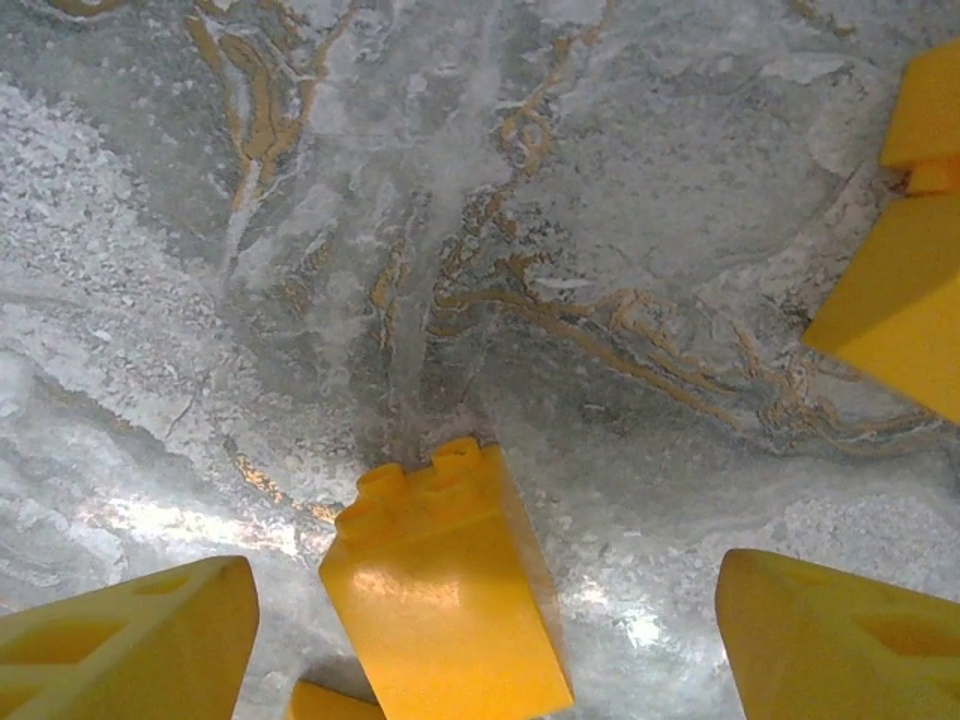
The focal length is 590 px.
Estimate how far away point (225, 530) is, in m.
0.13
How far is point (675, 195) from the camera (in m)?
0.11
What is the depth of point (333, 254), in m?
0.12
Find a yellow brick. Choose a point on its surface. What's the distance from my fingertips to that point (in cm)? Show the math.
Where the fingertips would meet: pixel (488, 582), depth: about 9.3 cm
Yellow brick: pixel (443, 593), depth: about 9.2 cm
Ahead = object depth - fingertip depth = 9.2 - 9.3 = -0.1 cm
Right of the fingertips: about -0.7 cm
Down from the fingertips: about 0.1 cm
Distance = sqrt(ahead^2 + right^2 + down^2) = sqrt((-0.1)^2 + (-0.7)^2 + 0.1^2) = 0.7 cm
